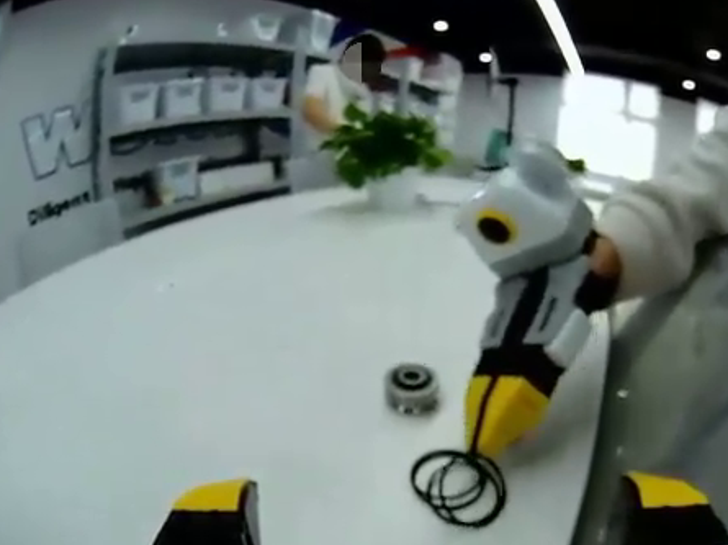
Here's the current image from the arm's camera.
**What is the depth value of point (568,454)?**
Approximately 18.0 centimetres.

**How distant is point (555,483) from point (568,454)?**
Approximately 2.9 centimetres.

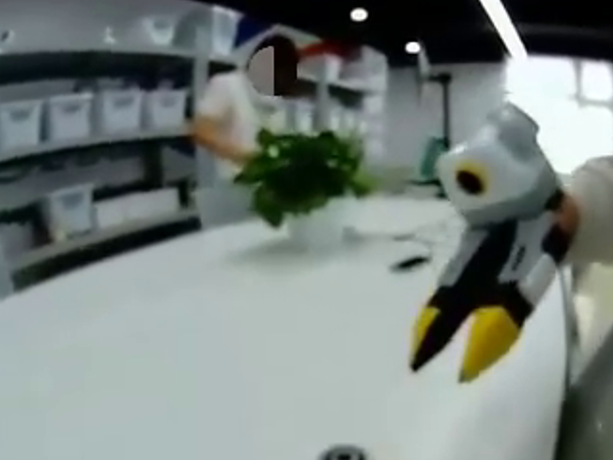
**What is the depth value of point (587,79)?**
Approximately 400.9 centimetres.

**How distant is point (246,200) from point (282,244)?**
Approximately 54.4 centimetres.

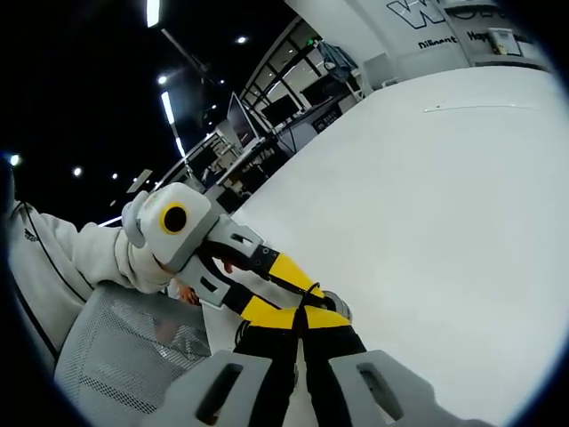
**What is the depth value of point (406,279)?**
Approximately 11.8 centimetres.

**How distant is point (420,172) from point (406,279)?**
Approximately 14.2 centimetres.

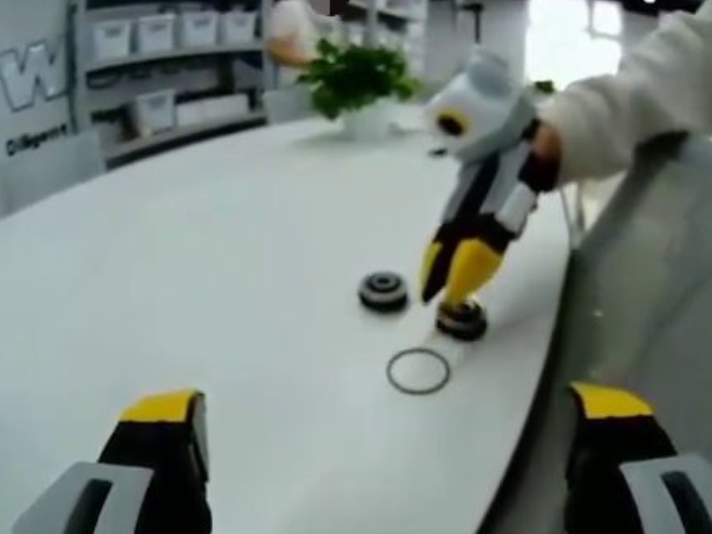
**What is the depth value of point (435,324)?**
Approximately 27.9 centimetres.

**How distant is point (435,324) from point (368,213)?**
Approximately 24.5 centimetres.

